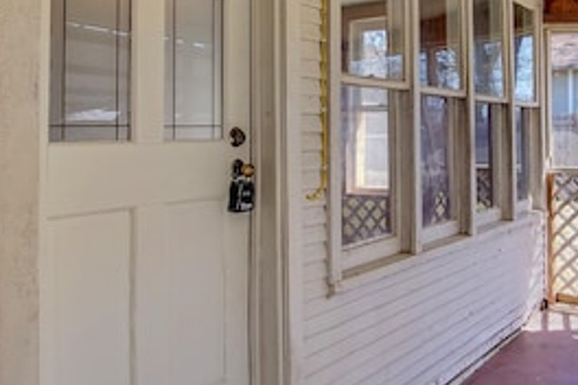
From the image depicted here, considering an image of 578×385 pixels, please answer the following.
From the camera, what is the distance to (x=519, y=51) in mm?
4017

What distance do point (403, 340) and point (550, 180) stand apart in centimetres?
222

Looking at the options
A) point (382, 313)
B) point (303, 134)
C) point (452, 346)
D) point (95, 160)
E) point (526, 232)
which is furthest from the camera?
point (526, 232)

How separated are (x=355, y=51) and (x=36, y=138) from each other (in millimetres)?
1449

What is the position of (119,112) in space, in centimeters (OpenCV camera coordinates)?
(-41, -20, 176)

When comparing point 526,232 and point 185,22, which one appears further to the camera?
point 526,232

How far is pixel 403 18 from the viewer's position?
2.79 m

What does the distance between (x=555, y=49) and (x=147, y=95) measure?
353 cm

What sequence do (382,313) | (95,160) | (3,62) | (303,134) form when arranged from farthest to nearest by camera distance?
(382,313)
(303,134)
(95,160)
(3,62)

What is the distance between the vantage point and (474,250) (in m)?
3.42

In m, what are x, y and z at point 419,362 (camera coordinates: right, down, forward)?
(0.57, 0.72, 2.99)

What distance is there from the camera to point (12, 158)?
139cm

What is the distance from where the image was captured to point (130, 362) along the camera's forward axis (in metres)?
1.83

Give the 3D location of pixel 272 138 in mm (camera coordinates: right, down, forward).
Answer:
(-40, -163, 2045)

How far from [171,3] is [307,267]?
0.90 meters

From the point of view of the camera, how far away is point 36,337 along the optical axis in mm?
1480

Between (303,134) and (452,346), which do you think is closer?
(303,134)

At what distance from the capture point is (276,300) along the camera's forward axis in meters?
2.10

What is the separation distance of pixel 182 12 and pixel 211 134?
13.8 inches

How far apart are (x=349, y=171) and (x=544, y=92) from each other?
2294 millimetres

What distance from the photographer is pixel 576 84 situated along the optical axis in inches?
175

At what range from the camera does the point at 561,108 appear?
14.7 ft

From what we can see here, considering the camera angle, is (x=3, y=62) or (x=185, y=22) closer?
(x=3, y=62)
